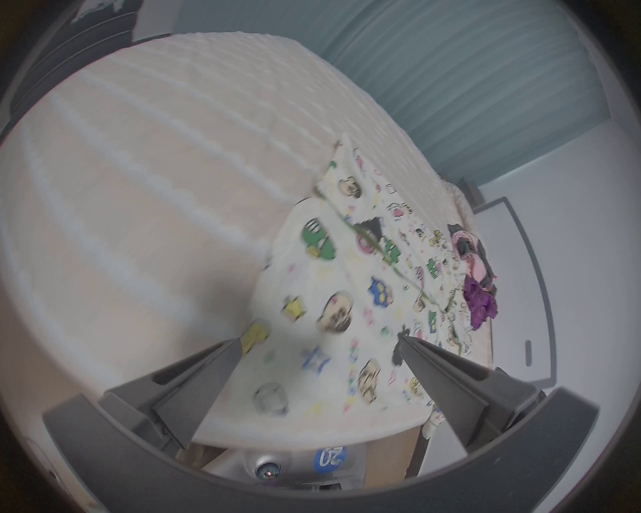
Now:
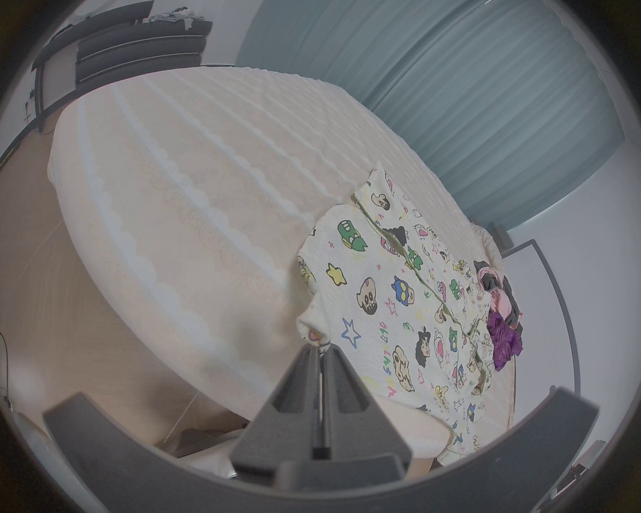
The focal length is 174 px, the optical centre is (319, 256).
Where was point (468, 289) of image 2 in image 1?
[444, 261]
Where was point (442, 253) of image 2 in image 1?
[418, 231]
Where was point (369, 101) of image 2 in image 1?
[328, 52]
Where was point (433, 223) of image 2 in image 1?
[408, 195]
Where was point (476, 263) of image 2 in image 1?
[450, 226]
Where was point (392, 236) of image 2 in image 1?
[366, 233]
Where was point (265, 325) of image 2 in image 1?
[243, 396]
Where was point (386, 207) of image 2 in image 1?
[356, 195]
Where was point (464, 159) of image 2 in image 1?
[434, 114]
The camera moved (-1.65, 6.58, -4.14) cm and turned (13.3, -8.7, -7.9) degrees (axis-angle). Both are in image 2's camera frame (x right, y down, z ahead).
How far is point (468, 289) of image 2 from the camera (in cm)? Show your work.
In image 1: (444, 261)
Lens distortion: too large to triangulate
Depth by eye ≈ 39.9 cm
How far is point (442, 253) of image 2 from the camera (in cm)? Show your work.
In image 1: (418, 231)
Lens distortion: too large to triangulate
Depth by eye ≈ 37.8 cm
